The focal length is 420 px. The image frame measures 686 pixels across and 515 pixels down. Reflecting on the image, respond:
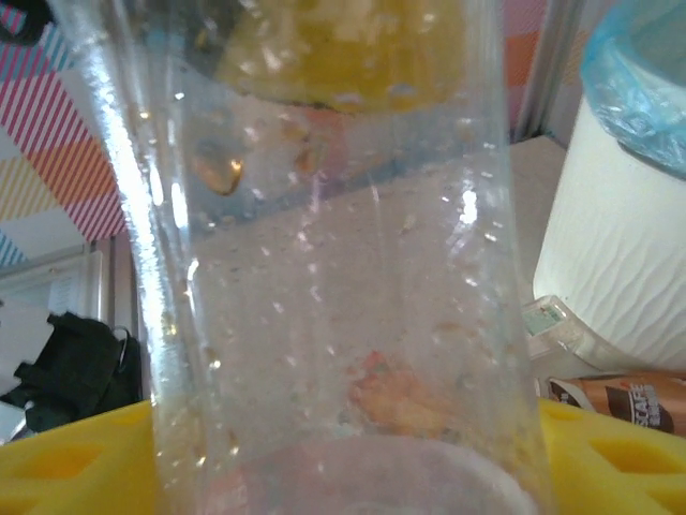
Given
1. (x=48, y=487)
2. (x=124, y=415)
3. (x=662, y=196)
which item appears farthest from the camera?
(x=662, y=196)

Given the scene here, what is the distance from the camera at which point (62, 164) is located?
0.557m

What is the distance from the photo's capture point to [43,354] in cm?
33.5

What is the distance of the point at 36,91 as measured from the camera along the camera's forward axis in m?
0.491

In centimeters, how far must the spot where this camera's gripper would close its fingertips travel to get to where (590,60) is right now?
32.8

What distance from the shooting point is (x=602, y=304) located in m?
0.377

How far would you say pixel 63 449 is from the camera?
70 mm

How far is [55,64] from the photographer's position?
1.575ft

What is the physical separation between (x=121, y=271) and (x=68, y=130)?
199 mm

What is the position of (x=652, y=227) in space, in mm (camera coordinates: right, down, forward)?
(226, -22, 300)

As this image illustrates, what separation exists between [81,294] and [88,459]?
1.978 ft

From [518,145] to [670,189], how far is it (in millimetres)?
504

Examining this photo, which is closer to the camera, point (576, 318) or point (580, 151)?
point (580, 151)

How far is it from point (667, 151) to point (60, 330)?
468mm

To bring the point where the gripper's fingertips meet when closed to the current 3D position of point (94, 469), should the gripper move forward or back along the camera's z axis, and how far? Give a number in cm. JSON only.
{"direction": "back", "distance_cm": 2.8}

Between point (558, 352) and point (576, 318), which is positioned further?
point (558, 352)

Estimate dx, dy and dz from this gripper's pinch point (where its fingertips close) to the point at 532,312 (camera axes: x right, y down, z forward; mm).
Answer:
(200, 21, 342)

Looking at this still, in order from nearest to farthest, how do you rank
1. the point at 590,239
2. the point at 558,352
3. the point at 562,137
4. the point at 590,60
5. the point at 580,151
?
the point at 590,60, the point at 580,151, the point at 590,239, the point at 558,352, the point at 562,137

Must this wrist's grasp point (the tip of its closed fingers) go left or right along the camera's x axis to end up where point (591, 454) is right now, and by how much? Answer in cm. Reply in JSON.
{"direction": "right", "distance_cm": 3.9}

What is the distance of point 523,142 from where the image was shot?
748 millimetres

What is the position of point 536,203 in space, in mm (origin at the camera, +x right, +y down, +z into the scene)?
(299, -84, 632)

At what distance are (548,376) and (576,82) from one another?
517 millimetres

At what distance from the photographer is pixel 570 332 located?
42.8cm

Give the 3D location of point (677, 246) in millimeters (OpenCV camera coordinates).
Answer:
(241, -9, 295)

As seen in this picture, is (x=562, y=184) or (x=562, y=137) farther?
(x=562, y=137)

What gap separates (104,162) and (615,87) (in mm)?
587

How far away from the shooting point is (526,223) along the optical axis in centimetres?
60.4
